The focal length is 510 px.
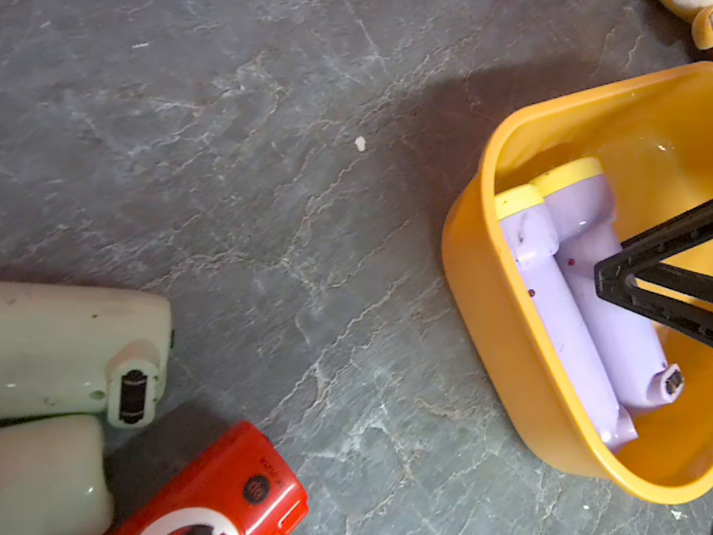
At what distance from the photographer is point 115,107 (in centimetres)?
22.8

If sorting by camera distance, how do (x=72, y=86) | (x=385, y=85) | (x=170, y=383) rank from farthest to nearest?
(x=385, y=85) > (x=72, y=86) > (x=170, y=383)

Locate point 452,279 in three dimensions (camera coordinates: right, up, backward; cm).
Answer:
(4.5, -0.5, -23.2)

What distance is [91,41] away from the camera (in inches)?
9.15

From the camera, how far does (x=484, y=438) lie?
0.231m

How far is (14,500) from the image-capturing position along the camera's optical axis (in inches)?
5.94

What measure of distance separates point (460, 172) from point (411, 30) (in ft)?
0.273

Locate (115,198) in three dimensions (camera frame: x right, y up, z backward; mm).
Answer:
(-87, 25, -217)

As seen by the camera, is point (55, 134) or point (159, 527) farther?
point (55, 134)

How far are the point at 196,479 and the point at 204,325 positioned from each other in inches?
2.30

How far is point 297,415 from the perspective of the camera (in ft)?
0.696

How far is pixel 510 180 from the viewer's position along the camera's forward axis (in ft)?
0.812

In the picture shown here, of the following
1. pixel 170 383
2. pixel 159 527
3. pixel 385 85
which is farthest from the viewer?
pixel 385 85

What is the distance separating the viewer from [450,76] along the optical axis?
288 mm

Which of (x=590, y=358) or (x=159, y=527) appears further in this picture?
(x=590, y=358)

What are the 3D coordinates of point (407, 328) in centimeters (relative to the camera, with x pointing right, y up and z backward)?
(2.5, -2.6, -23.6)

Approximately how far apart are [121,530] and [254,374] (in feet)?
0.209

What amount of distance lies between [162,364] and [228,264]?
0.057 meters

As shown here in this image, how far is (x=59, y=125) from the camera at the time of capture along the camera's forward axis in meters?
0.219

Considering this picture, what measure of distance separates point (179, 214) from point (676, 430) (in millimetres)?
238

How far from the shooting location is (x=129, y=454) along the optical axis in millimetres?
194

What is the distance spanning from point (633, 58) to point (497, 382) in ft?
0.898

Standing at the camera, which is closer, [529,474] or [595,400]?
[595,400]
